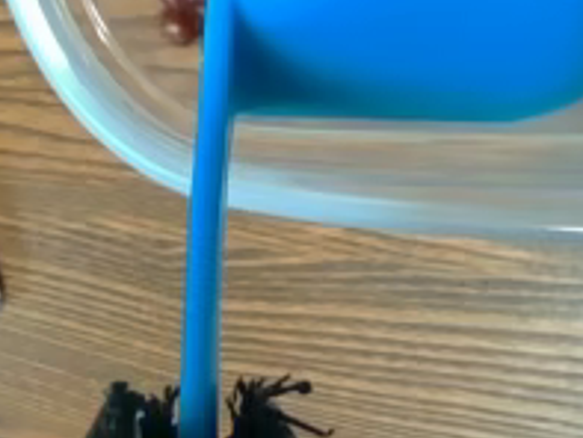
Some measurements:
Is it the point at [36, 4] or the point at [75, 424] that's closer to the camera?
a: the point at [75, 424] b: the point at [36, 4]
b
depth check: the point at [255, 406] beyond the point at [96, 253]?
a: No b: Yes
a
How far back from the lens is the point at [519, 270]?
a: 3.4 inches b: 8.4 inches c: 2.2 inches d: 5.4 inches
b
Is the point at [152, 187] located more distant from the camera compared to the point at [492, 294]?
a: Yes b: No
a
